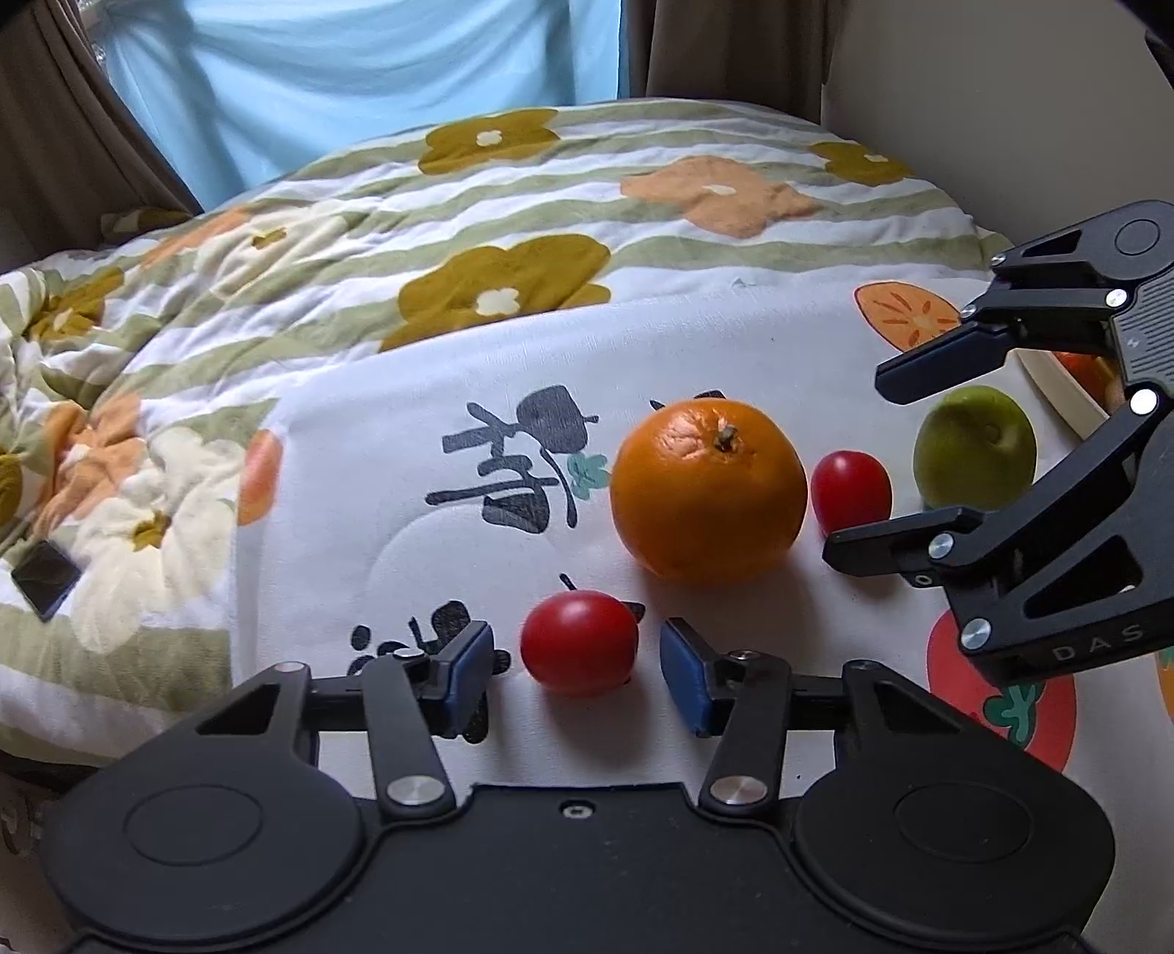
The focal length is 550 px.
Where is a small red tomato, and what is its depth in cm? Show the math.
Pixel: (580, 637)
Edges: (520, 642), (637, 642)
Size in the image = 637 - 520 = 117 px
Actual size ≈ 3.3 cm
Depth = focal length × actual size / size in the image = 550 × 3.3 / 117 = 15.5 cm
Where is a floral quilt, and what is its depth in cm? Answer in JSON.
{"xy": [148, 356], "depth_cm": 60.1}
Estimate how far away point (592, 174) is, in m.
0.743
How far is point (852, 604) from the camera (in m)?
0.169
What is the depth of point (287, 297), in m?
0.635
